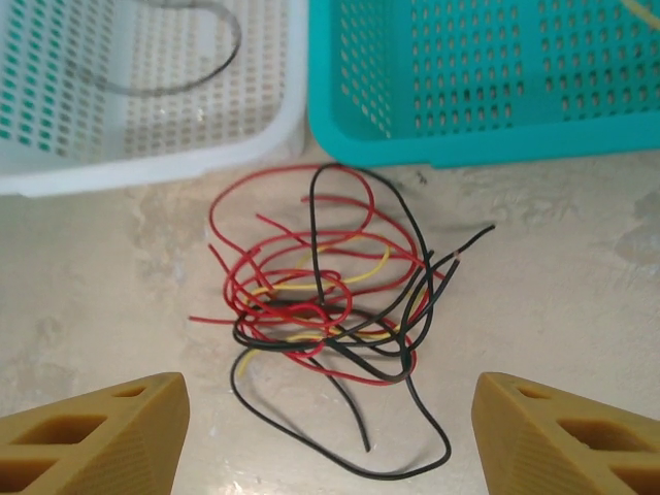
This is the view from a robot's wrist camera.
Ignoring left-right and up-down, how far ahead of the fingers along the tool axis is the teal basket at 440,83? 26.1 cm
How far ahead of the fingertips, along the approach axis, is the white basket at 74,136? 28.3 cm
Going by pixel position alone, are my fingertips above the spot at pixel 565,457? yes
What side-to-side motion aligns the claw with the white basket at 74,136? 22.4 cm to the left
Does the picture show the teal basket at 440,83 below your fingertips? no
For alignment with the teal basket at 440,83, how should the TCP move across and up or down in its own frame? 8.2 cm to the right, 4.4 cm up
